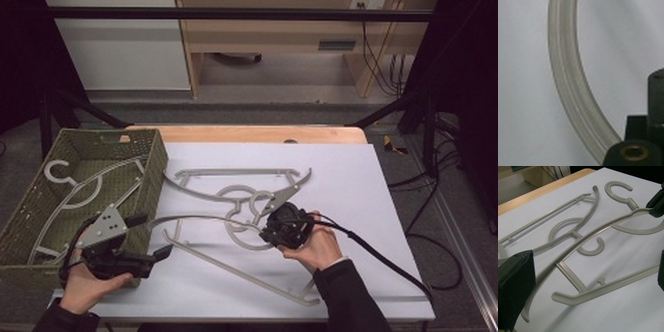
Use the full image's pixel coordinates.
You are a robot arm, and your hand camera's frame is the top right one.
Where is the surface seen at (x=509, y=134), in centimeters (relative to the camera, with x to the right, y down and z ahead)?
(-3.8, 2.9, 20.9)

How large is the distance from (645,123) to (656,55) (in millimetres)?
125

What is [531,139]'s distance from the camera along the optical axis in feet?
0.675

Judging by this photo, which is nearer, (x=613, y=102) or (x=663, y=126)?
(x=663, y=126)

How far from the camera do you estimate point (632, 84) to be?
0.202m

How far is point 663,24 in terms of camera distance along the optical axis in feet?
0.681

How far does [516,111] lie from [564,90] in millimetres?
119

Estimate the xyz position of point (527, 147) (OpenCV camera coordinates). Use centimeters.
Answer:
(-2.8, 3.5, 20.5)

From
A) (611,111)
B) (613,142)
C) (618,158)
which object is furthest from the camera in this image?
(611,111)

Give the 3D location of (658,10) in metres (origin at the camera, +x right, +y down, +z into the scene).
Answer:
(0.047, -0.045, 0.211)

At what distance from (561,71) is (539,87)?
0.380 ft

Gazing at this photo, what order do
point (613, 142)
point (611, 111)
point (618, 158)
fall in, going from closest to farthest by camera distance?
1. point (618, 158)
2. point (613, 142)
3. point (611, 111)

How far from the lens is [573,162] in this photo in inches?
7.78

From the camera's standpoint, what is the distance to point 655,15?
210 mm

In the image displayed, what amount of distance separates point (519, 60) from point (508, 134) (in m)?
0.044

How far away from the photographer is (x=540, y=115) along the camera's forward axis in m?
0.208

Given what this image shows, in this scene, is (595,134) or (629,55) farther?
(629,55)

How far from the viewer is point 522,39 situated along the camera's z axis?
0.224 m

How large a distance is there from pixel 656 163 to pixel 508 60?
6.69 inches

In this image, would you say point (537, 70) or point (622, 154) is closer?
point (622, 154)

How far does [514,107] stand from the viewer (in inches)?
8.38

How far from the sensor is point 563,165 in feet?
0.651
